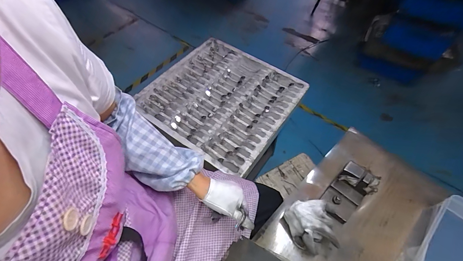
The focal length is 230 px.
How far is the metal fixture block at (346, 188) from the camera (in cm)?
45.9
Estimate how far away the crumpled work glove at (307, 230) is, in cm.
42.4
